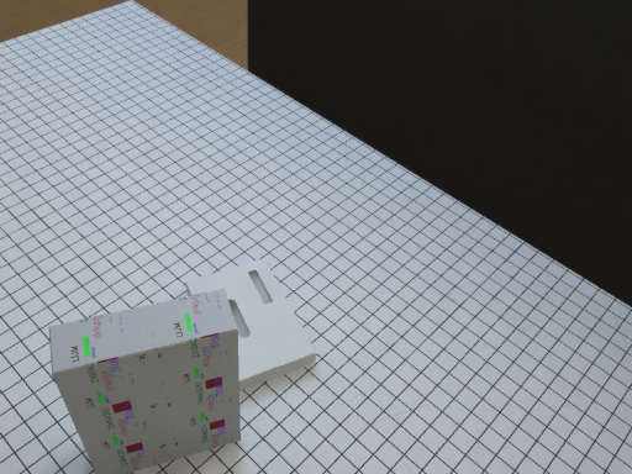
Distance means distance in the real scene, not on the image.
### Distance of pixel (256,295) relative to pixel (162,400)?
16 centimetres

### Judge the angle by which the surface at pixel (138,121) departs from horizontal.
0°

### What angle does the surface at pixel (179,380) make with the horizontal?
90°

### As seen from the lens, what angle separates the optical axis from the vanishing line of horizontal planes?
46°

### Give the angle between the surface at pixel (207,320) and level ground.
0°

